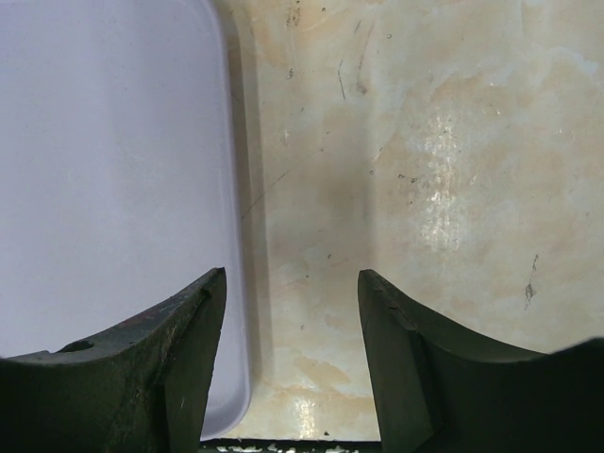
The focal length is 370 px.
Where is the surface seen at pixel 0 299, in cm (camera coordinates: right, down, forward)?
(-16.1, 3.7, 19.5)

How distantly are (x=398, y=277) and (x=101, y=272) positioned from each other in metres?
0.146

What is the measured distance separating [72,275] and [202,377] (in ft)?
0.376

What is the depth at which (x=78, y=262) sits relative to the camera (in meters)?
0.185

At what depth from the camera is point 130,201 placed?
6.84 inches

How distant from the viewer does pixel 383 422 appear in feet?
0.359

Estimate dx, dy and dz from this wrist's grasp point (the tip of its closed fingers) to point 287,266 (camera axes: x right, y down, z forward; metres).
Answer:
(-0.003, -0.003, 0.027)

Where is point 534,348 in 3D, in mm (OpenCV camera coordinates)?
(110, 57, 173)

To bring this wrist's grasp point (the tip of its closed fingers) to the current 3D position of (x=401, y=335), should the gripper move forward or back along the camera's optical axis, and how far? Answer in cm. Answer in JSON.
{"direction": "back", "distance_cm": 5.8}

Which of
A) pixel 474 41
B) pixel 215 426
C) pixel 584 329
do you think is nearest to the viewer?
pixel 474 41

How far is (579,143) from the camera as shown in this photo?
0.149m

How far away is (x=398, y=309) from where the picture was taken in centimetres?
10.2

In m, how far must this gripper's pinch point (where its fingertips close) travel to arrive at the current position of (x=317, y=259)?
0.027

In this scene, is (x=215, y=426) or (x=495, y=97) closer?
(x=495, y=97)

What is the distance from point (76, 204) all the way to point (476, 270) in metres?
0.190

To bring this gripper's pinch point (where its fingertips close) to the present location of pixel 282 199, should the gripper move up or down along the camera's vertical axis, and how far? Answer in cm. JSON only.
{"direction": "up", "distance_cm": 3.4}

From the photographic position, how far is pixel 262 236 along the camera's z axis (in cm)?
17.3

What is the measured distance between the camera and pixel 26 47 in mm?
161

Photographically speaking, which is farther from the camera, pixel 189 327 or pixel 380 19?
pixel 380 19

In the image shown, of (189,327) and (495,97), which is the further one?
(495,97)

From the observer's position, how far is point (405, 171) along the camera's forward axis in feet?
0.522

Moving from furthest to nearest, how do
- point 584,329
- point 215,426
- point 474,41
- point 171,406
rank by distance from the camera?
1. point 215,426
2. point 584,329
3. point 474,41
4. point 171,406

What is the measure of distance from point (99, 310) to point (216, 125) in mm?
114

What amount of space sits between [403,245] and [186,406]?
0.111 metres

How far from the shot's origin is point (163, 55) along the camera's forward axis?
15.6cm

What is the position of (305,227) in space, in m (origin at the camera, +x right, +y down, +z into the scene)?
(0.002, -0.001, 0.170)

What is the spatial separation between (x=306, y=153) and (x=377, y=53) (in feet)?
0.162
